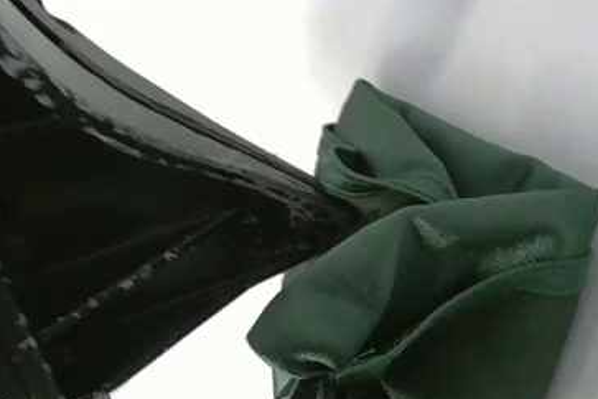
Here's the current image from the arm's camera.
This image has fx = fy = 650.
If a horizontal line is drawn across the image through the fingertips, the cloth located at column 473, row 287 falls above it.
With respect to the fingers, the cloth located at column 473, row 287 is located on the right.
